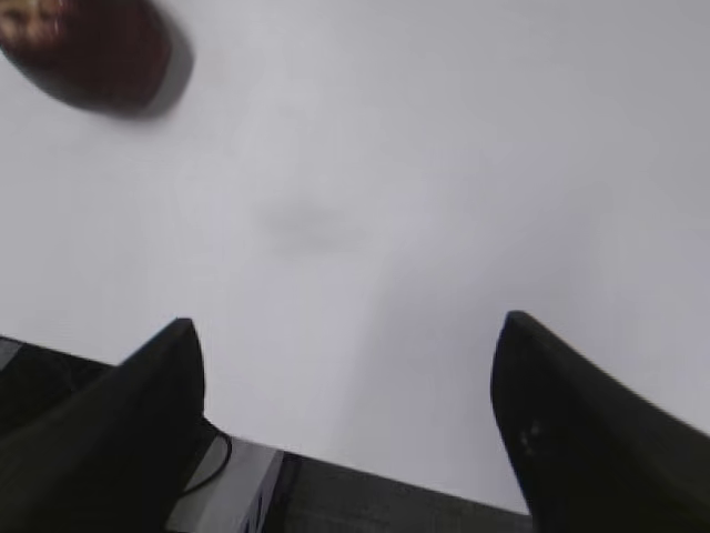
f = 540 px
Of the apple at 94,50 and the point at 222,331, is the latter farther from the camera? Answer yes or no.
Yes.
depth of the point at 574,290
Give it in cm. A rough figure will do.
31 cm.
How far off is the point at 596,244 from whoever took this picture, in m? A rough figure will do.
0.31 m.
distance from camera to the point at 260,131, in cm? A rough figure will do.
31 cm.
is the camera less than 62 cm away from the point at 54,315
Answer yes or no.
Yes.
